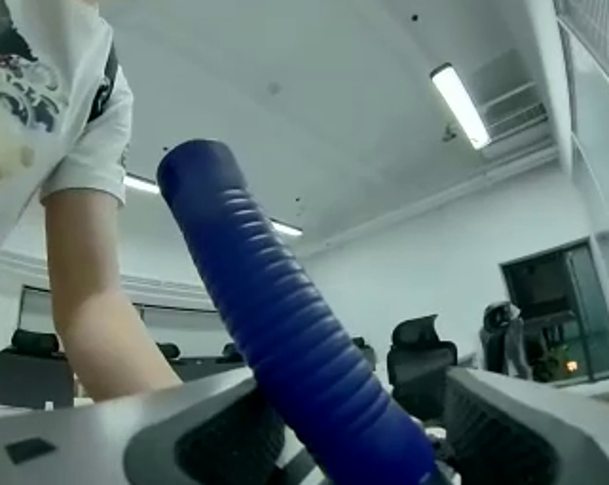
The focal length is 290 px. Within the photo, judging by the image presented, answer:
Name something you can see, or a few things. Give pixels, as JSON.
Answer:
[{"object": "ribbed blue grip", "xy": [293, 330]}]

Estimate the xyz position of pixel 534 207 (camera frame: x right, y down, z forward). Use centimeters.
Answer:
(311.4, -46.0, 307.9)

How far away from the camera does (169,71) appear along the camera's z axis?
8.942 feet

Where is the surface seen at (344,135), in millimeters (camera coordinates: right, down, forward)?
(519, -1480, 3726)

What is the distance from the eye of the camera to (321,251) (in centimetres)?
593.9

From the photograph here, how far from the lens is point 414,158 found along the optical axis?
4118mm

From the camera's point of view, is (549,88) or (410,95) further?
(410,95)

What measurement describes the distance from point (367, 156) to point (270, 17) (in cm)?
241.6

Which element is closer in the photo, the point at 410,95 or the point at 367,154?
the point at 410,95

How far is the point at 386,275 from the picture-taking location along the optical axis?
475.2 centimetres

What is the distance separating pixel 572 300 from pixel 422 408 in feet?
10.276

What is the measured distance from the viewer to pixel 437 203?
3987 mm

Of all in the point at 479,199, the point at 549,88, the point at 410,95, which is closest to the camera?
the point at 549,88

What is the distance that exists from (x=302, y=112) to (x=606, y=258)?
398.7 centimetres

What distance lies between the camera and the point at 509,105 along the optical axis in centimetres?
277.4

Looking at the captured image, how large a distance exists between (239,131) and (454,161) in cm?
328.3

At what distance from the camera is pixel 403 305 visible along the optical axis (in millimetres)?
4401

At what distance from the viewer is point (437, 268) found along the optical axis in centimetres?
409.0
